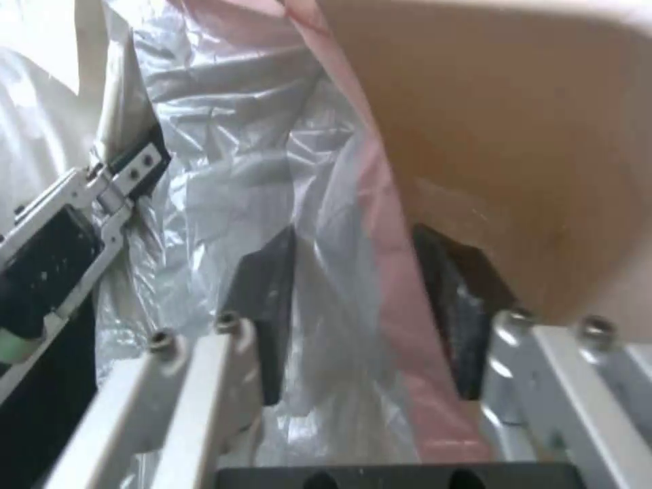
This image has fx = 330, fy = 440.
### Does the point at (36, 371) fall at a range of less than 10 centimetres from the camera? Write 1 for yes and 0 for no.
0

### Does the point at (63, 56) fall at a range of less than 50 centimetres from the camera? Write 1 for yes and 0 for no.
1

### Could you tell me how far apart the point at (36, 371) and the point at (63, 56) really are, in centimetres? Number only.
23

